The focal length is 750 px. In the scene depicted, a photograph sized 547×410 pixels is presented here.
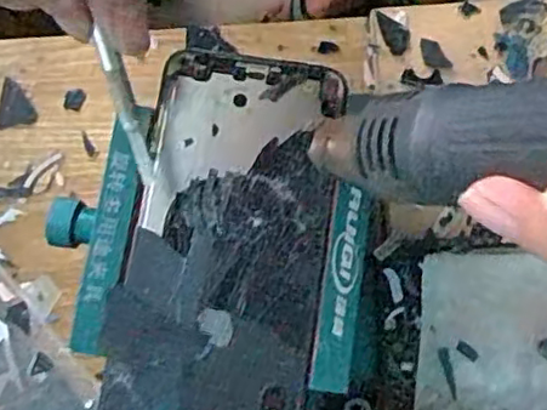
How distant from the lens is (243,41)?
37.2 cm

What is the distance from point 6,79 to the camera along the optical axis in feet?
1.262

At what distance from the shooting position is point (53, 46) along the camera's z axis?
1.269ft

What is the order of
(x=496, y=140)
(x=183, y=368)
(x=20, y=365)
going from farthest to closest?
(x=20, y=365)
(x=183, y=368)
(x=496, y=140)

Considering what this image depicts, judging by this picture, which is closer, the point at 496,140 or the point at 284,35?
the point at 496,140

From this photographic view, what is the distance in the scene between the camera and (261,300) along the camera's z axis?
0.963 feet

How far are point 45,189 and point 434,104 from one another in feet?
0.766

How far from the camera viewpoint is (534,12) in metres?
0.358

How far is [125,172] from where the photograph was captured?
302mm

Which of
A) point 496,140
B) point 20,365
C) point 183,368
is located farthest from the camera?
point 20,365

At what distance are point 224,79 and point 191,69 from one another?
0.014 meters

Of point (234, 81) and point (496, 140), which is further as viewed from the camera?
point (234, 81)

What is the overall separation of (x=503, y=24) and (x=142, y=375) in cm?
23.4

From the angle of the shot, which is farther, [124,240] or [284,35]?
[284,35]

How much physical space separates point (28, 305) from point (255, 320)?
0.110 meters

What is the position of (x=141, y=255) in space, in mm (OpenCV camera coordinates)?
(-51, 19, 298)

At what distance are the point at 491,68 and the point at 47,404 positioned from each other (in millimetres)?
256

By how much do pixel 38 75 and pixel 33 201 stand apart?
6.4cm

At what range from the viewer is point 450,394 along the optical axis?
314 mm

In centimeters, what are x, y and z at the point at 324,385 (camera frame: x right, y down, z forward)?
(2.0, 6.8, 28.8)

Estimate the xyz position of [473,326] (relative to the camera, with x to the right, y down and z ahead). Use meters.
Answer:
(0.085, 0.052, 0.316)

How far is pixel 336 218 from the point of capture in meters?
0.295

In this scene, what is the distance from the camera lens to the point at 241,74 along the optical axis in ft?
1.008
